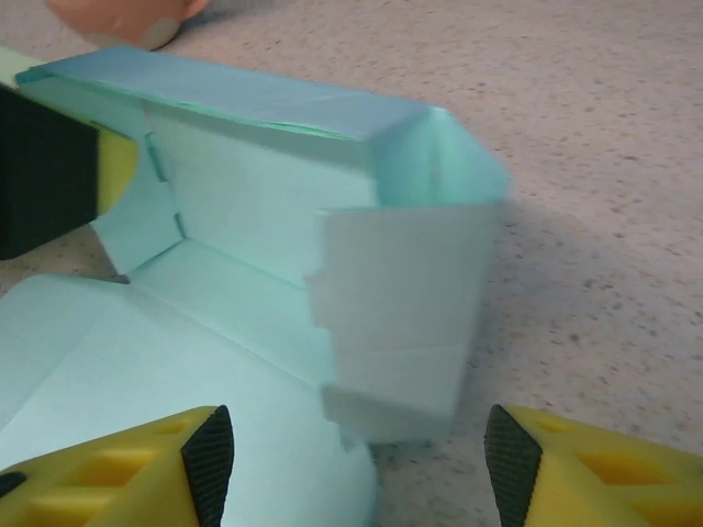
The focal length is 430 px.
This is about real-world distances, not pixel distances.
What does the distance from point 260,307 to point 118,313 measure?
0.246 feet

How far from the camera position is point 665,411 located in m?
0.17

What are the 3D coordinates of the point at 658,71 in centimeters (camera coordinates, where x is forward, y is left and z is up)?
(29.2, -21.0, 13.5)

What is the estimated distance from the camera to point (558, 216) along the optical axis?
232 mm

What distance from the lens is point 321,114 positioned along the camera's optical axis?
0.365 feet

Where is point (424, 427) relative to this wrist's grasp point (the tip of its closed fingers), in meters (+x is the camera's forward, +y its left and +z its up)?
(0.062, -0.024, -0.023)

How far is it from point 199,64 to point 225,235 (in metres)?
0.09

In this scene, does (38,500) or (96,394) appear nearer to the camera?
(38,500)

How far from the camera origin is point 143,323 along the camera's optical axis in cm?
21.2

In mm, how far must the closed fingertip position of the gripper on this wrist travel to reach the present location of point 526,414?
34

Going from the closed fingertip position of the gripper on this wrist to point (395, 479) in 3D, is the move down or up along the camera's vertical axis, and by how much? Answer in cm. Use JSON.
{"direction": "down", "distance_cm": 4.9}

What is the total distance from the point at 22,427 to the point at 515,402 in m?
0.21

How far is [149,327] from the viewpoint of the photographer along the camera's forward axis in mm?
210

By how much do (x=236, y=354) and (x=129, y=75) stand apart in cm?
12.1

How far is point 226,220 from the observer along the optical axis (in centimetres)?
20.8

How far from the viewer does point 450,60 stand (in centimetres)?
31.8

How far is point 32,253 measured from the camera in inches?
9.75

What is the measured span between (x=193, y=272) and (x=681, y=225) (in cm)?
25.7

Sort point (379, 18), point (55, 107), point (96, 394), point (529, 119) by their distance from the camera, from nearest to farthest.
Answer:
point (55, 107) → point (96, 394) → point (529, 119) → point (379, 18)

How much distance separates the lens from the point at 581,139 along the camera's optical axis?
26.3cm

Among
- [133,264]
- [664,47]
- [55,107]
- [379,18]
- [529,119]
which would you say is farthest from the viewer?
[379,18]

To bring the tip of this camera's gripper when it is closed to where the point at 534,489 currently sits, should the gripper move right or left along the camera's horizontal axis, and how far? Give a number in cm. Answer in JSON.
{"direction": "right", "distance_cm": 2.9}

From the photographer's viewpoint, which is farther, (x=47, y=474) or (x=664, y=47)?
(x=664, y=47)

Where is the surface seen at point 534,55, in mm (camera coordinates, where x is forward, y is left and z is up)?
(314, -133, 157)

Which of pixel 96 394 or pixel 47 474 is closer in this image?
pixel 47 474

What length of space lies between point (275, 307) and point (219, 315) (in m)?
0.03

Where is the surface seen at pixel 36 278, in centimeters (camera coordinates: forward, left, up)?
(23.4, 17.4, -0.6)
